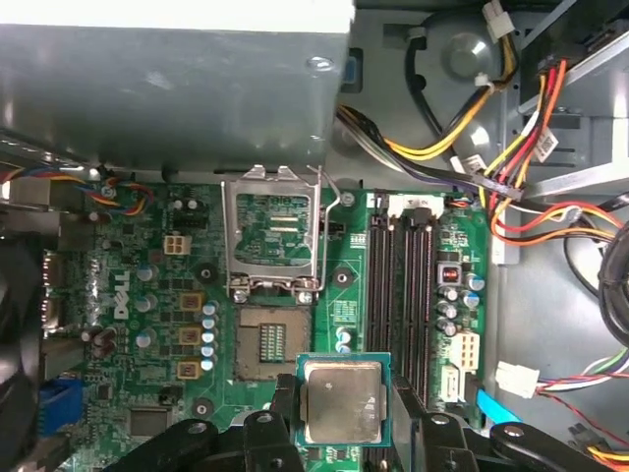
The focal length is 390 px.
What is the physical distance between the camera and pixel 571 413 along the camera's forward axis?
0.231 m

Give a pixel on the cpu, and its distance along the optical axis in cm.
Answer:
[341, 399], 15.4 cm

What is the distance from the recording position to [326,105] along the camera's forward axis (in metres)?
0.113

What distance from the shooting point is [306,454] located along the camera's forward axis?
21.3cm

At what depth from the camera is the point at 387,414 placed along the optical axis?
15.2 cm

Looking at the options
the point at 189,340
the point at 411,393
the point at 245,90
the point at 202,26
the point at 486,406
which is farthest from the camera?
the point at 189,340

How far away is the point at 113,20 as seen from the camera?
0.073 metres

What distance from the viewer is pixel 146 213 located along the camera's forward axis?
0.213 meters

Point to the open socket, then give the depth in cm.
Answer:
(270,339), 21.3 cm

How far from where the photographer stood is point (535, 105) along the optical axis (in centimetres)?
20.7

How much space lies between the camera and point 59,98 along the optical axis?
4.49 inches

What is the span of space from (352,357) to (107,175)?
0.156m

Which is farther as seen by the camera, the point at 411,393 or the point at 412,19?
the point at 412,19

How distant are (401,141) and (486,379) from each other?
14.8cm

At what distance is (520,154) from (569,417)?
167 millimetres

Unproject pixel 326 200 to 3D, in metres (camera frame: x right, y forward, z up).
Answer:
(0.007, 0.212, 0.022)

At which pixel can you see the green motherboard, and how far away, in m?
(344, 296), 0.216 m

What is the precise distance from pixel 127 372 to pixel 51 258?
74mm

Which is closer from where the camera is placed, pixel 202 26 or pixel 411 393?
pixel 202 26

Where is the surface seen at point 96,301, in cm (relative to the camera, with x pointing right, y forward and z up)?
(-12.0, 21.3, -3.3)
